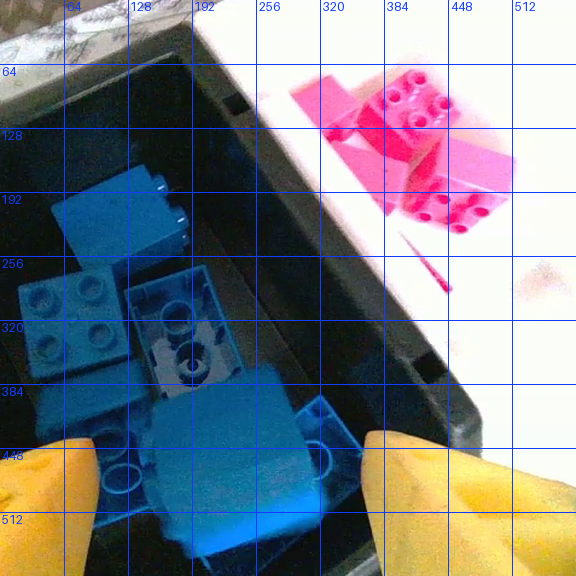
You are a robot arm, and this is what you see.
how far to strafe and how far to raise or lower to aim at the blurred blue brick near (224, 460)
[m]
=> 0.001 meters to the left, 0.021 meters down
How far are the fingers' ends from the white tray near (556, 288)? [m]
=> 0.186 meters
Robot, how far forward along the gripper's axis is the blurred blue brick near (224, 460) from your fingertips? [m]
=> 0.020 meters
